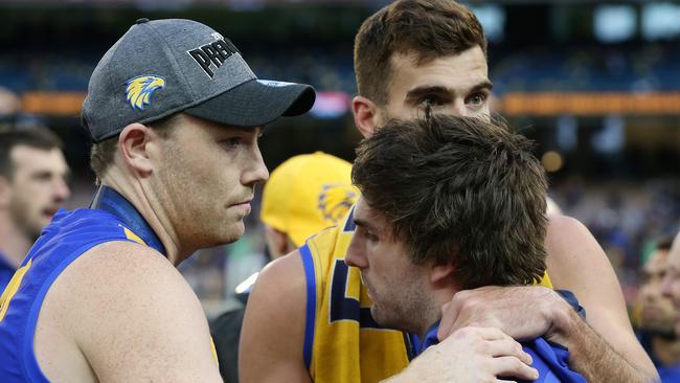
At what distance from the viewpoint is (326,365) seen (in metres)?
2.80

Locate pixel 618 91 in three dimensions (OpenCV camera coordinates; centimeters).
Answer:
(819, -293, 2853)

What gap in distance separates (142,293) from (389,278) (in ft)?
2.20

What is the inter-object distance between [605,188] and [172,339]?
2893 centimetres

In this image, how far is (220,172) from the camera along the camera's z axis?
2402mm

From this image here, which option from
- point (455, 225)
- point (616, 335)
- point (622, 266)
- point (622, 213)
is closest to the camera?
point (455, 225)

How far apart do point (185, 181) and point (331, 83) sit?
89.2ft

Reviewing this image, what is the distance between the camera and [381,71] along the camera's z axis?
319 cm

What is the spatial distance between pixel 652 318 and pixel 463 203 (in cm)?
385

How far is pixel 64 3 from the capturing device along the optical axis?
2931 cm

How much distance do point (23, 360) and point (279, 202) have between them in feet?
7.69

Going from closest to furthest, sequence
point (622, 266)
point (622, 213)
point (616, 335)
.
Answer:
1. point (616, 335)
2. point (622, 266)
3. point (622, 213)

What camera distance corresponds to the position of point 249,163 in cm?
246

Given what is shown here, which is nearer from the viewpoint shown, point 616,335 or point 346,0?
point 616,335

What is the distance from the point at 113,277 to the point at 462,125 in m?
0.91

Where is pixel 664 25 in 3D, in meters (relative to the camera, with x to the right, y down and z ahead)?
(10.31, -5.26, 30.81)

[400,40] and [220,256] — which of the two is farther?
[220,256]

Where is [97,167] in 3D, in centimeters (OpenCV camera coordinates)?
(-62, -6, 250)

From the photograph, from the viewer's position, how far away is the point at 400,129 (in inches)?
94.3

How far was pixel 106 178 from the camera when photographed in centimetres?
244

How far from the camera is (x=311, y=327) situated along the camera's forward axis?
284cm

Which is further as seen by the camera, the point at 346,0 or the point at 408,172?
the point at 346,0

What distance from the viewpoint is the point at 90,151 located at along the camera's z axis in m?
2.61
